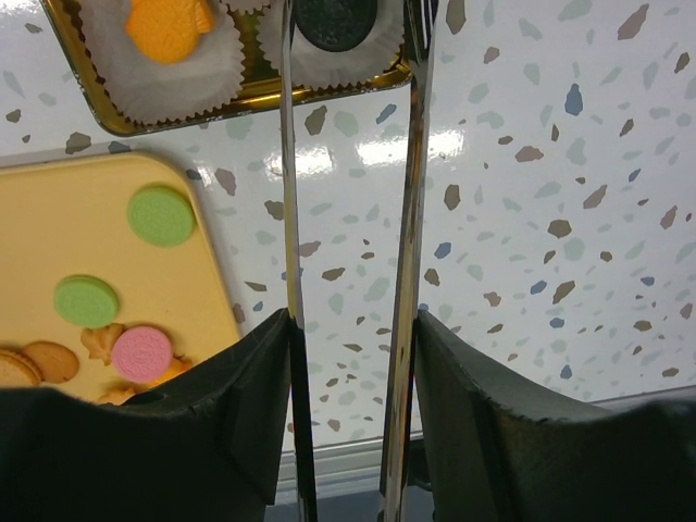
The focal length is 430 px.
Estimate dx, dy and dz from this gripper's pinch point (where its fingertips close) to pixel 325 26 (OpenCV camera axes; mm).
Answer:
(-16, -151, 85)

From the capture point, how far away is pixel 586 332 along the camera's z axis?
411mm

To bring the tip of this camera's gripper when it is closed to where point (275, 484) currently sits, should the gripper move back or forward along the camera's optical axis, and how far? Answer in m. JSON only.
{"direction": "back", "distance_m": 0.034}

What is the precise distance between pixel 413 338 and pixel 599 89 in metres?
0.254

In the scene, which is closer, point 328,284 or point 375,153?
point 375,153

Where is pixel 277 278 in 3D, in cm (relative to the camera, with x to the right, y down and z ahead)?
(-6.2, 0.9, 34.0)

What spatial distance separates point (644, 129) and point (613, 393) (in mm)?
296

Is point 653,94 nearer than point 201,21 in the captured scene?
No

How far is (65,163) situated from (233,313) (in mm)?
157

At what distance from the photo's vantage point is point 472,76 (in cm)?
27.5

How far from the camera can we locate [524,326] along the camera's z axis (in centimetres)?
39.8

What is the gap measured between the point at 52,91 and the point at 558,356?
0.463 metres

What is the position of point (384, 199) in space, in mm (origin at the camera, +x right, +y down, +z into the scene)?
(20, -50, 314)

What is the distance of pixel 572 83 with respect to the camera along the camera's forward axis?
284 millimetres

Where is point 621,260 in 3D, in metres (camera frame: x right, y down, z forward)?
(0.231, -0.006, 0.369)

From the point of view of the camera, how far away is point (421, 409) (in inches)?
5.04

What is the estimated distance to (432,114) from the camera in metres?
0.285

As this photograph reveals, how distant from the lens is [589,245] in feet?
1.169

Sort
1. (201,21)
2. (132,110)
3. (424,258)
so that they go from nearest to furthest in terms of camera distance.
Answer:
(201,21), (132,110), (424,258)

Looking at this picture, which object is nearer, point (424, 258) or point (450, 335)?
point (450, 335)

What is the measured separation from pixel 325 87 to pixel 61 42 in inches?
5.03

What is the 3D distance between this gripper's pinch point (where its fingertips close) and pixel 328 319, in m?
0.221

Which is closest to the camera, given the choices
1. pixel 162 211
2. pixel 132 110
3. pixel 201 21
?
pixel 201 21

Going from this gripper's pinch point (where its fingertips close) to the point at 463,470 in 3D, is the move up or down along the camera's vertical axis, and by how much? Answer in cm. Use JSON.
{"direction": "down", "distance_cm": 2.1}

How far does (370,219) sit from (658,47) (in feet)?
0.727

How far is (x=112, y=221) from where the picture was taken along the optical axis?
29.7 cm

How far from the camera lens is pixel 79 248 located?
30.5cm
